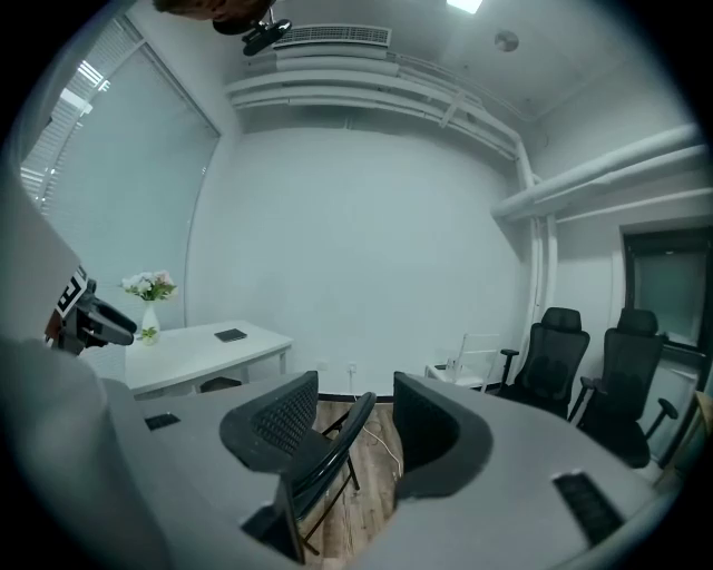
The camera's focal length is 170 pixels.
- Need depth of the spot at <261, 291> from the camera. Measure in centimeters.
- The spot at <261, 291> sits about 130.2 centimeters away.
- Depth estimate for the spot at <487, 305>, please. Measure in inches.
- It's roughly 58.0 inches from the lens.
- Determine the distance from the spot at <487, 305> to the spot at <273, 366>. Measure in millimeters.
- Straight line: 2152 millimeters.
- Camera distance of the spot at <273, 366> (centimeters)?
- Somewhere near 134.3 centimeters.
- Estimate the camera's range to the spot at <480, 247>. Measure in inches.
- About 56.7 inches.
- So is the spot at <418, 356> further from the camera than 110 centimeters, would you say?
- yep
